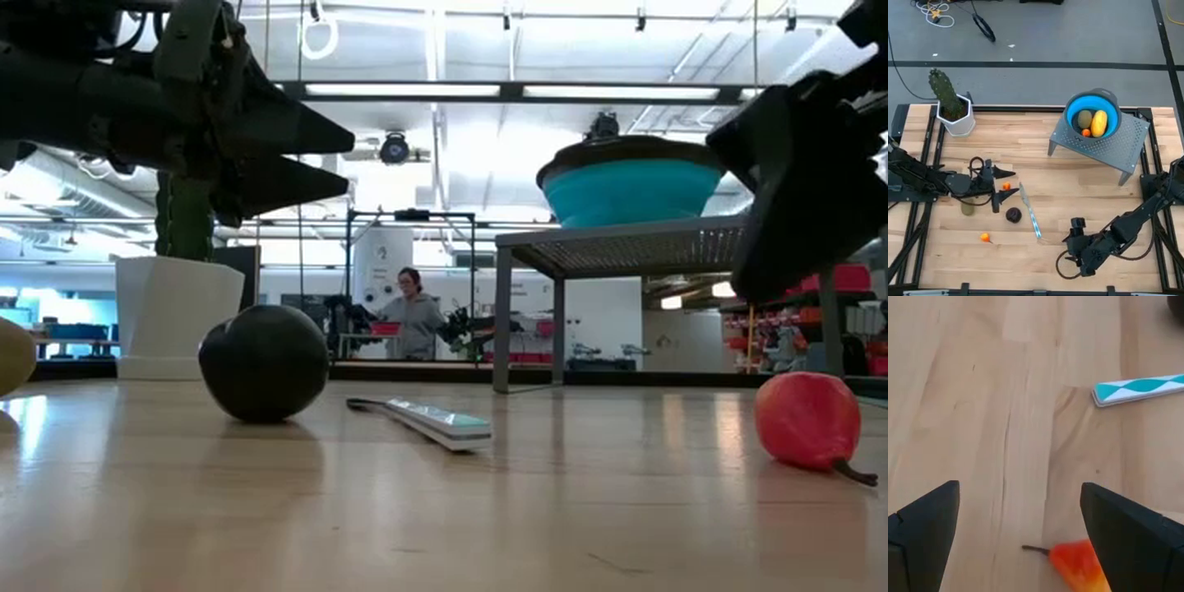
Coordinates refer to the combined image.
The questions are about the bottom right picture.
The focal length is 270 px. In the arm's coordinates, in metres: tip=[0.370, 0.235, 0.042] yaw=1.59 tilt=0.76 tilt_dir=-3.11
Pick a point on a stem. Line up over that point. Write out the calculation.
Stem: at (1038, 549)
Where the gripper would land: (1019, 511)
Error right in the image: about 0.011 m
Error up in the image: about -0.021 m
Image right, in the arm's axes = (cos(yaw), sin(yaw)) = (cos(1.59), sin(1.59)) = (-0.019, 1.000)
Image up, in the arm's axes = (-sin(yaw), cos(yaw)) = (-1.000, -0.019)
Move = error right * image right + error up * image up = 0.011 * (-0.019, 1.000) + (-0.021) * (-1.000, -0.019) = (0.021, 0.011) m
New position = tip + move = (0.370, 0.235) + (0.021, 0.011) = (0.391, 0.246) m
Length of the move = sqrt(0.021^2 + 0.011^2) = 0.024 m
Lined up to begin with (within 0.02 m)? 0.024 >= 0.02, so no
